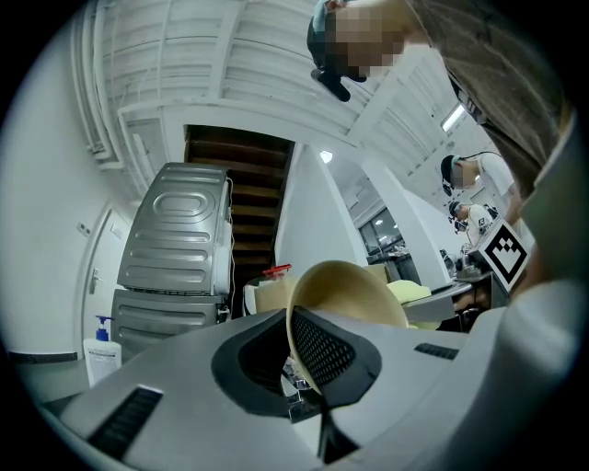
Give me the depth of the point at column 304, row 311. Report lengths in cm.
9.7 centimeters
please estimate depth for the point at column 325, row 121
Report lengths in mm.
1435 millimeters
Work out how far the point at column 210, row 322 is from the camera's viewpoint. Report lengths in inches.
17.6 inches
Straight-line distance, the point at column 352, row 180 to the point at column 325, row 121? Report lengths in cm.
123.5 centimeters
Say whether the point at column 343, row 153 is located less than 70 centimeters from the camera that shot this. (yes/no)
no
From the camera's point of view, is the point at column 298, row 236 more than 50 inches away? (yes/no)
yes
